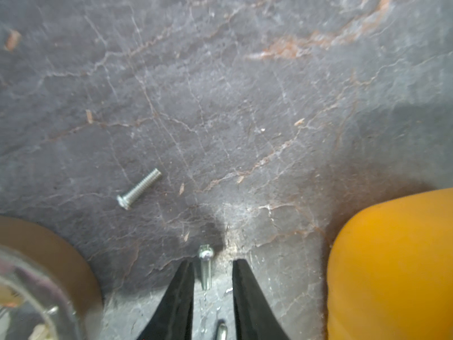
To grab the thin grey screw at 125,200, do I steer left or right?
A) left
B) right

A

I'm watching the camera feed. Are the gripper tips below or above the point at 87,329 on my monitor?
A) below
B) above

B

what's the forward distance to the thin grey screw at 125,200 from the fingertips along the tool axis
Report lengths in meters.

0.011m

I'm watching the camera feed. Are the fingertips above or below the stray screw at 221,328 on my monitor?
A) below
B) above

B

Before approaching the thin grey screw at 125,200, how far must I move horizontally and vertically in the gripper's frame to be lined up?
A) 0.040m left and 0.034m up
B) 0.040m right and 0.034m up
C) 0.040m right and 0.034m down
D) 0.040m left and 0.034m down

A

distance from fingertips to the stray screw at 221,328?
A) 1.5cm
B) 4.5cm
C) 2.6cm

B

